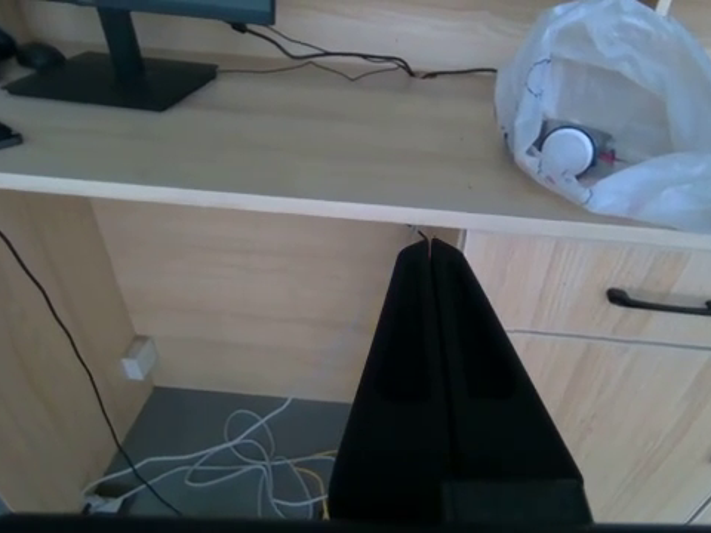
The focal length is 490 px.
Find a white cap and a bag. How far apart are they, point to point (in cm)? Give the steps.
White cap: at (568, 148), depth ~ 52.4 cm
Bag: at (611, 71), depth ~ 64.5 cm
Difference across the image ~ 16.7 cm
Depth difference = 64.5 - 52.4 = 12.1 cm
Total distance = sqrt(difference across the image**2 + depth difference**2) = sqrt(16.7**2 + 12.1**2) = 20.6 cm
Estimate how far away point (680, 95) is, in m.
0.588
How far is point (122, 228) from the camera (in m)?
1.074
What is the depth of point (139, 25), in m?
0.810
